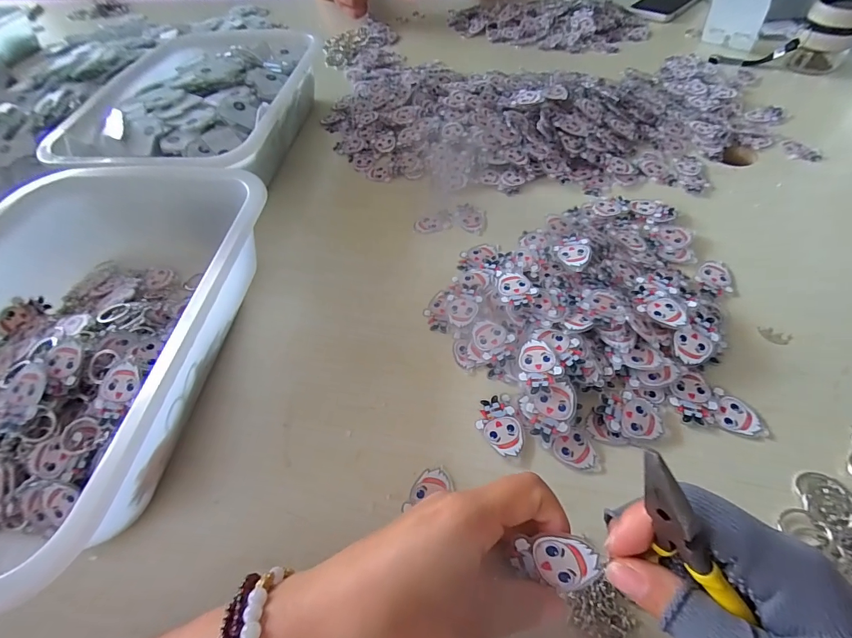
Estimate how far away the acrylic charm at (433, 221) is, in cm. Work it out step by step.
Edges: (415, 230), (451, 216)
Physical size ≈ 4.2 cm
Size in the image = sqrt((451 - 415)^2 + (230 - 216)^2) = 39 px
Focal length ≈ 380 px
Distance from the camera = focal length * physical size / size in the image = 380 * 4.2 / 39 = 40.9 cm
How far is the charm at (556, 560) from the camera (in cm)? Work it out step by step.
Edges: (511, 562), (602, 562)
Physical size ≈ 4.3 cm
Size in the image = 602 - 511 = 91 px
Distance from the camera = focal length * physical size / size in the image = 380 * 4.3 / 91 = 18.0 cm
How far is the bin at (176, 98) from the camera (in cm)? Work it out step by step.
Edges: (46, 134), (283, 157)
Physical size ≈ 31.7 cm
Size in the image = sqrt((283 - 46)^2 + (157 - 134)^2) = 238 px
Distance from the camera = focal length * physical size / size in the image = 380 * 31.7 / 238 = 50.6 cm
